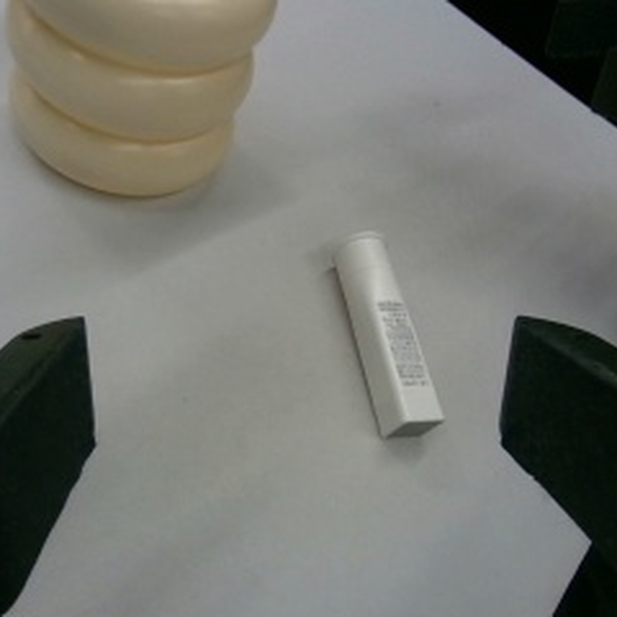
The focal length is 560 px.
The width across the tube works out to 25 mm.
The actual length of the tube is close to 92 mm.
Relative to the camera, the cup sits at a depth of 207 mm.
